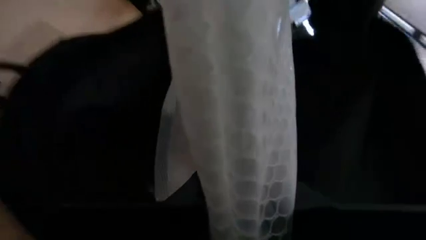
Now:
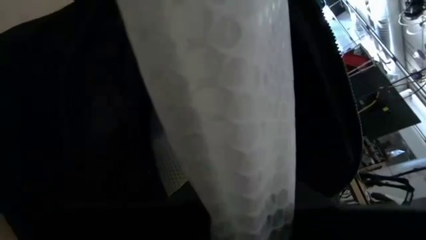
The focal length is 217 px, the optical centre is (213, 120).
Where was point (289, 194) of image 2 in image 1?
on the gripper
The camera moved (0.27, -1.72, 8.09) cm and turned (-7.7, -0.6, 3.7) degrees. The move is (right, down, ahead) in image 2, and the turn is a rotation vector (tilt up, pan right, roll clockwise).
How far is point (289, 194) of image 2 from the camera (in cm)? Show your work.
In image 1: it moves with the camera, so can't triangulate
Depth ≈ 6.2 cm
